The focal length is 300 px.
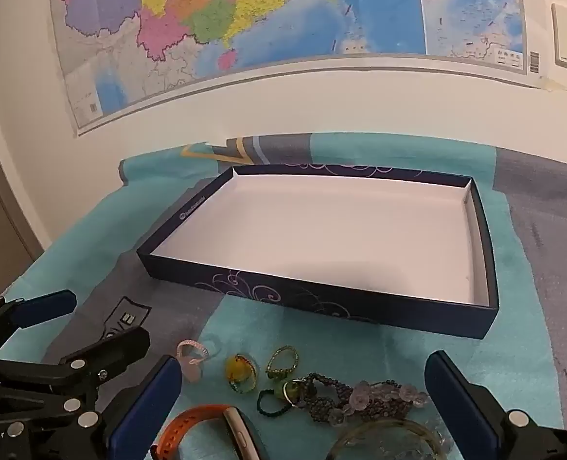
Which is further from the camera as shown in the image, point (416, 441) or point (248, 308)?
point (248, 308)

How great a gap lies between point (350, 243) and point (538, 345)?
179 mm

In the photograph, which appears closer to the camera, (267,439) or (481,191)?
(267,439)

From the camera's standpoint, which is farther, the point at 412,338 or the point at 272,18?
the point at 272,18

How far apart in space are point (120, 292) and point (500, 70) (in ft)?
1.657

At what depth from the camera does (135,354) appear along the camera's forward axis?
0.431 feet

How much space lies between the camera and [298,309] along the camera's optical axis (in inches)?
8.24

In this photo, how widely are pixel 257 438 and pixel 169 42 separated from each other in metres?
0.546

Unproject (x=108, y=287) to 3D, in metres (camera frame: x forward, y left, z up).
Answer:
(0.278, 0.190, -0.055)

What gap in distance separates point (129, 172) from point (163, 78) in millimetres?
219

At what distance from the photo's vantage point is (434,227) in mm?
258

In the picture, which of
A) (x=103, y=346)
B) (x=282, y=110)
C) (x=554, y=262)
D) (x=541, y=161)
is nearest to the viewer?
(x=103, y=346)

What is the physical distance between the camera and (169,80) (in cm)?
45.3

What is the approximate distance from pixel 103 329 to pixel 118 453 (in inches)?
8.51

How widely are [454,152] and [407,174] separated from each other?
9.8cm

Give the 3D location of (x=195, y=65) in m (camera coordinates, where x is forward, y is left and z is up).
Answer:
(0.421, 0.144, 0.274)

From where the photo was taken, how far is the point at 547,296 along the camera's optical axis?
16.2 cm

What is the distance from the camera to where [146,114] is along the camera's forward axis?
514mm

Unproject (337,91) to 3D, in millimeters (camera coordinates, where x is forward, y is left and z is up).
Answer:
(372, -70, 192)

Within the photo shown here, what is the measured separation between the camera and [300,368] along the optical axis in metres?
0.169

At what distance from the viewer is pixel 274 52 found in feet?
1.212

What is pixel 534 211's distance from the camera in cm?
24.5

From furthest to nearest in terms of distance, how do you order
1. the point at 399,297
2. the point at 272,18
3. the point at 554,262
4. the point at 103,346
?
1. the point at 272,18
2. the point at 554,262
3. the point at 399,297
4. the point at 103,346
